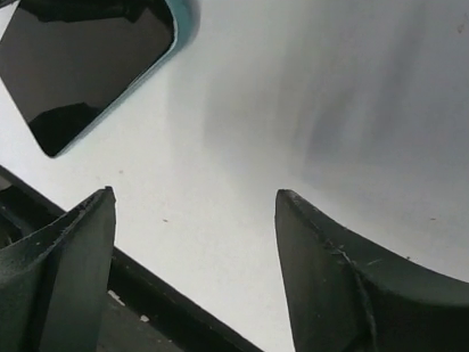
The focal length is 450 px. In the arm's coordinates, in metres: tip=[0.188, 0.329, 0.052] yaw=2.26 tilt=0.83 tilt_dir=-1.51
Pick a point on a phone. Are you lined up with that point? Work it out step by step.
Phone: at (100, 15)
Where the gripper would land, going straight down: (252, 166)
Error right in the image: about -0.068 m
Error up in the image: about 0.052 m
Image right, in the arm's axes = (cos(yaw), sin(yaw)) = (cos(2.26), sin(2.26)) = (-0.636, 0.772)
Image up, in the arm's axes = (-sin(yaw), cos(yaw)) = (-0.772, -0.636)
Move = error right * image right + error up * image up = -0.068 * (-0.636, 0.772) + 0.052 * (-0.772, -0.636) = (0.003, -0.086) m
Target = tip + move = (0.188, 0.329) + (0.003, -0.086) = (0.191, 0.243) m
Distance to move = sqrt(0.003^2 + (-0.086)^2) = 0.086 m
Lined up (within 0.02 m)? 0.086 >= 0.02, so no
